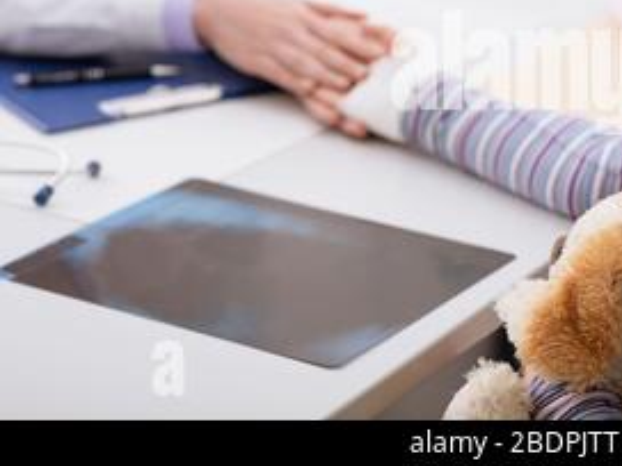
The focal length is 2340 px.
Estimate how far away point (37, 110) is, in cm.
196.8
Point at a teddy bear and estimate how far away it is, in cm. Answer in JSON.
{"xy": [611, 309], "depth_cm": 155.5}
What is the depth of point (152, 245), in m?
1.743
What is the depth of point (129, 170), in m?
1.871
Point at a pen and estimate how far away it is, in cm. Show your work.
Position in the image: (97, 74)
Edges: (14, 81), (181, 69)
Size in pixels = √((181 − 14)² + (81 − 69)²) = 167 px
Real size ≈ 14.6 cm
Depth = focal length × real size / size in pixels = 2340 × 14.6 / 167 = 204.6 cm
